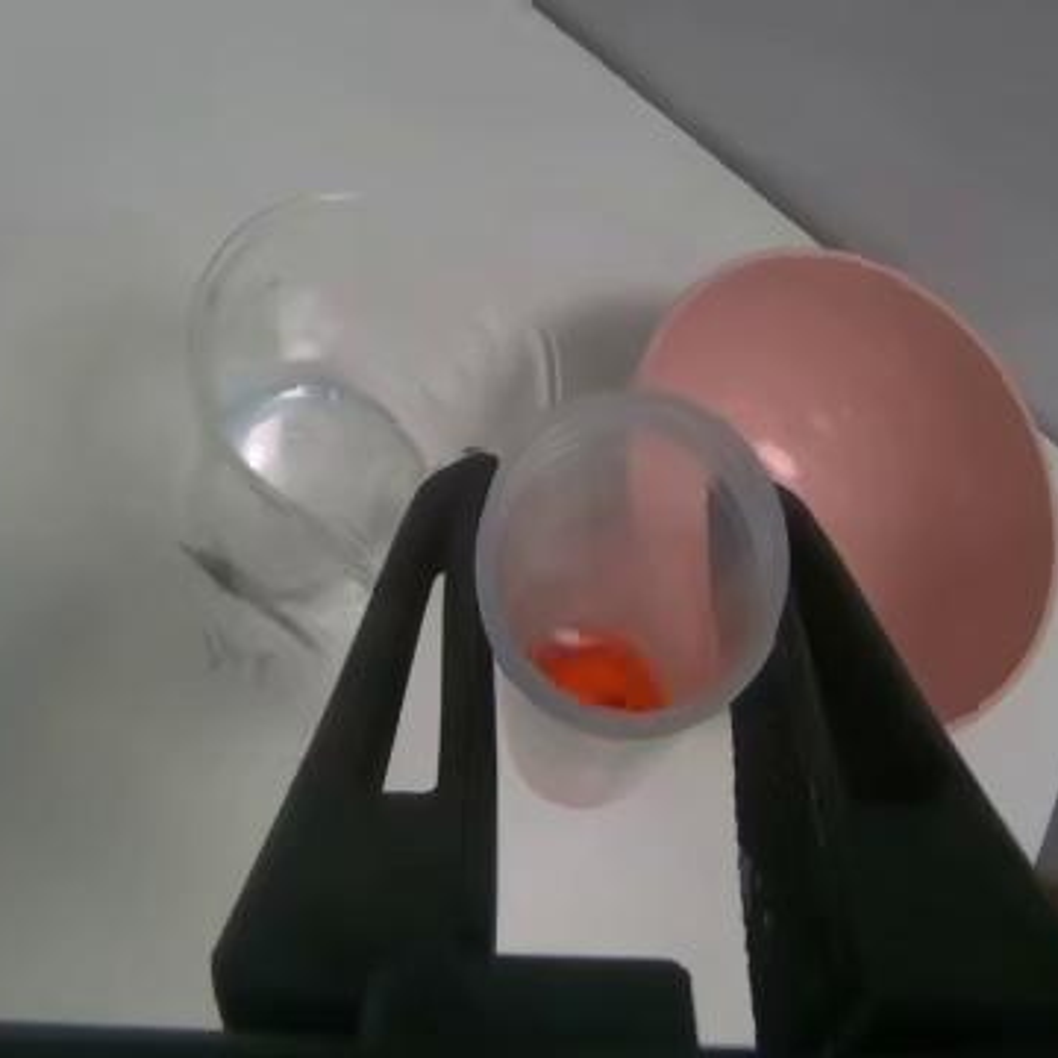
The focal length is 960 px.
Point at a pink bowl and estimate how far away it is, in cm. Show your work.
Location: (809, 342)
Edges: (725, 267), (1044, 624)
Size in pixels = √((1044 - 725)² + (624 - 267)²) = 479 px
Actual size ≈ 14.4 cm
Depth = focal length × actual size / size in pixels = 960 × 14.4 / 479 = 28.9 cm
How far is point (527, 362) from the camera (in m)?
0.33
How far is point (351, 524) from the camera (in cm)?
29.4
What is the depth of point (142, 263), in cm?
29.5
